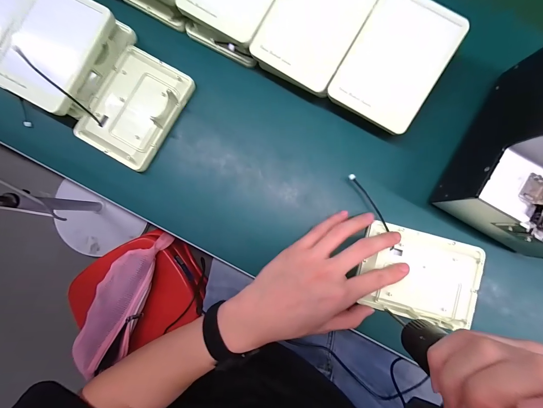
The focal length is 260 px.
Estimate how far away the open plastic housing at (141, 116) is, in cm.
31.6
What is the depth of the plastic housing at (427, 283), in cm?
29.3
